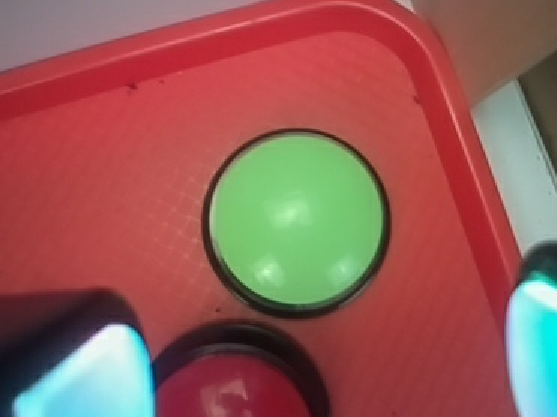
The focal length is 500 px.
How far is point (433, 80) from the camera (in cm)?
25.3
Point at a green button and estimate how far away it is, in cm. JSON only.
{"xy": [296, 218], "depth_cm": 20.7}
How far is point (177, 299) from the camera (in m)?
0.23
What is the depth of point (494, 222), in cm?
23.5
